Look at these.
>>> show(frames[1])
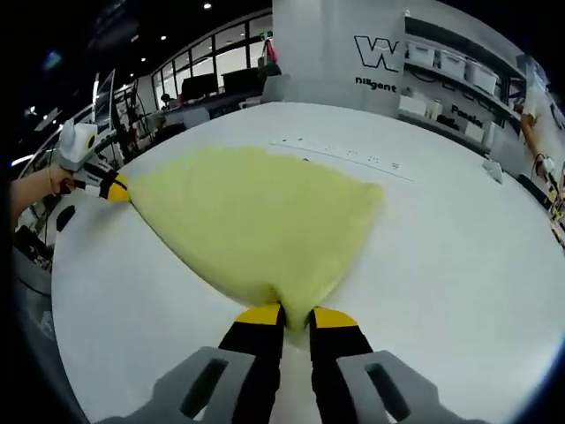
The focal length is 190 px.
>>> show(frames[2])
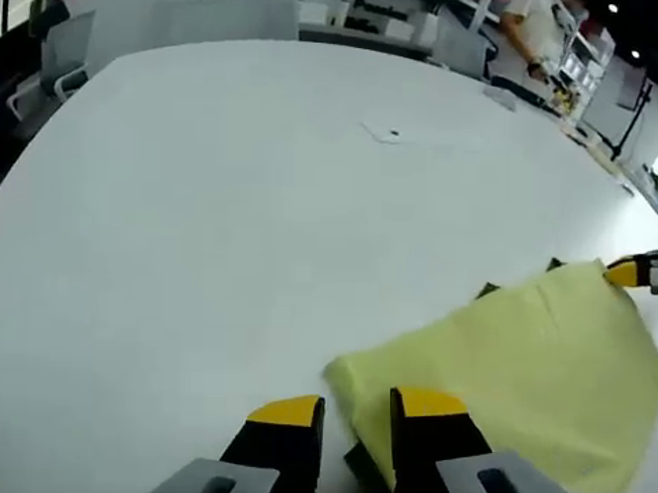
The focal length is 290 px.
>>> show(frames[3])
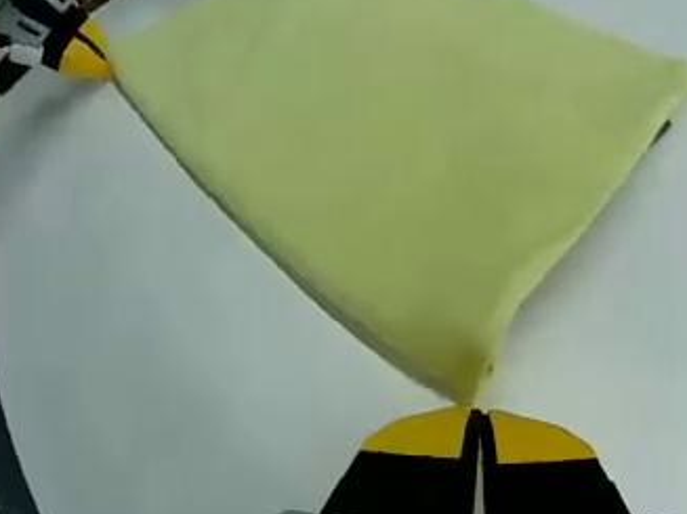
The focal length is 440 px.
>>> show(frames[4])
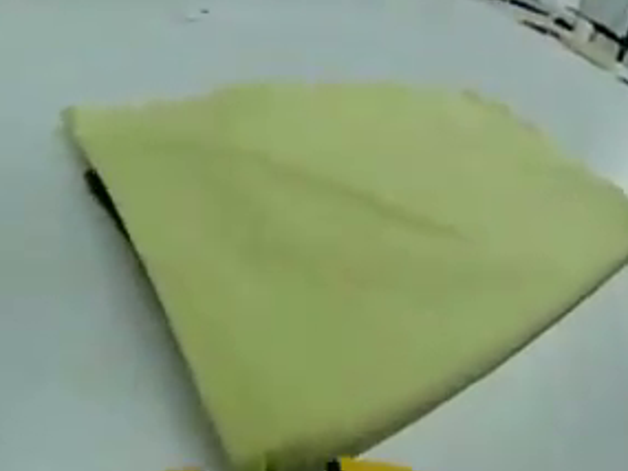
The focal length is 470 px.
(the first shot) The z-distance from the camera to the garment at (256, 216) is 7.2 inches.
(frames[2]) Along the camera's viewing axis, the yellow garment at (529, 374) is 5.3 inches out.
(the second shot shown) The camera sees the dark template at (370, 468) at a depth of 3.9 inches.
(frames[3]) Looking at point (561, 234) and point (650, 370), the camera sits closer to point (650, 370).
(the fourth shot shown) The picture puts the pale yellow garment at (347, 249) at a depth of 8.4 inches.
